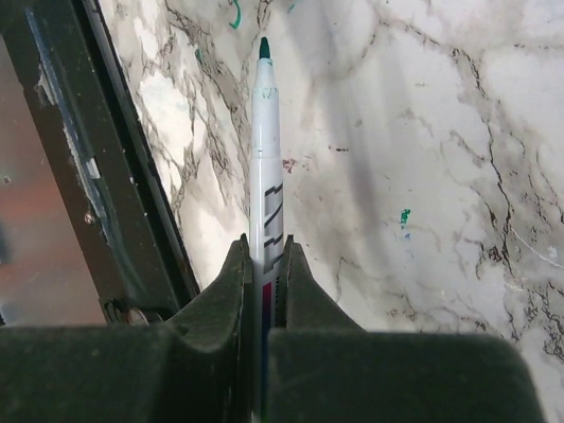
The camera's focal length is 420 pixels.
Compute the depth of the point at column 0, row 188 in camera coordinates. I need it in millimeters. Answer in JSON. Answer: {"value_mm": 485}
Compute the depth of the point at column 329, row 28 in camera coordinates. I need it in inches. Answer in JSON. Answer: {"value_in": 6.4}
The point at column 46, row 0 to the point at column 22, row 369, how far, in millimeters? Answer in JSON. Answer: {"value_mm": 355}
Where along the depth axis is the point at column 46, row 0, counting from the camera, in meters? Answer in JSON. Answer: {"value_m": 0.305}
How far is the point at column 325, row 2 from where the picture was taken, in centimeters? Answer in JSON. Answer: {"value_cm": 16.0}
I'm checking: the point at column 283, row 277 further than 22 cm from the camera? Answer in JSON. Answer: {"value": false}
